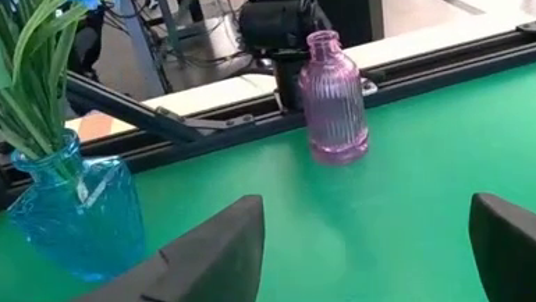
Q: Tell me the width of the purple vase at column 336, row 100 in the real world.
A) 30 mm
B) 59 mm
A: B
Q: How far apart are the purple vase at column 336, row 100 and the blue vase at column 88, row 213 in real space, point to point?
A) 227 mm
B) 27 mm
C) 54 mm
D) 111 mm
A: A
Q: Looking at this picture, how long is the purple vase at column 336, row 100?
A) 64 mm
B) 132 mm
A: B
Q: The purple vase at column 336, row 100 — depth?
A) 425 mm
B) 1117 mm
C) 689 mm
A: A
